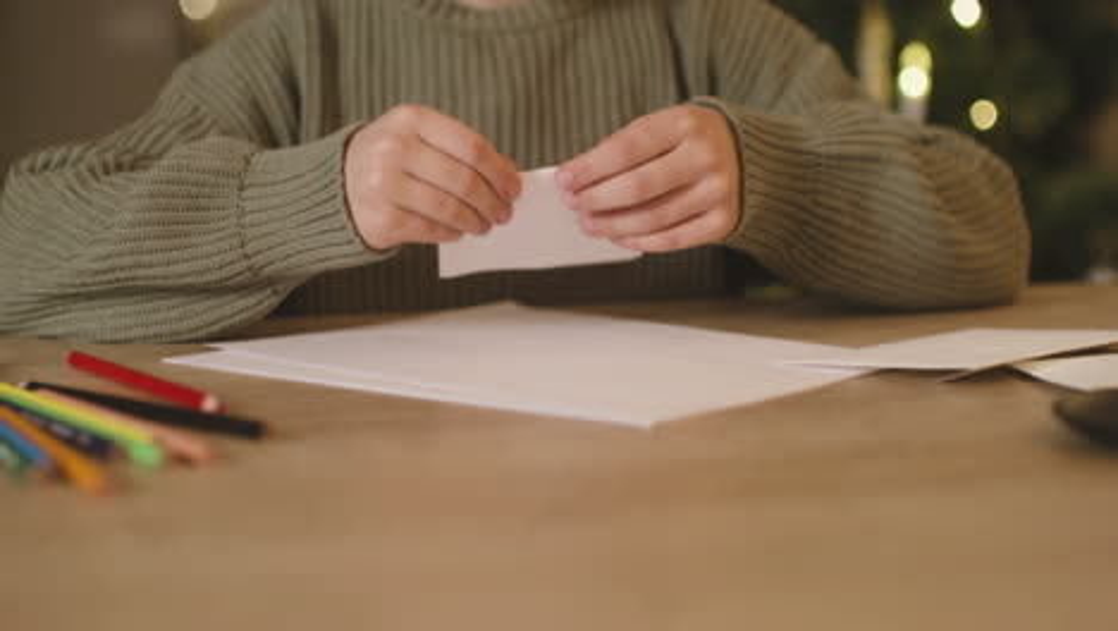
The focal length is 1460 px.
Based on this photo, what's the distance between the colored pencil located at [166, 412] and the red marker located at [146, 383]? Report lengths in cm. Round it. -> approx. 5 centimetres
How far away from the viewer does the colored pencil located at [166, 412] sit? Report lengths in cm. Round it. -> approx. 68 centimetres
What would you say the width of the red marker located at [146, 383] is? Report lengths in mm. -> approx. 7 millimetres
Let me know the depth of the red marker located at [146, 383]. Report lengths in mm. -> approx. 730 millimetres
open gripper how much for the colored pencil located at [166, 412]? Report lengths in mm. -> approx. 8 millimetres
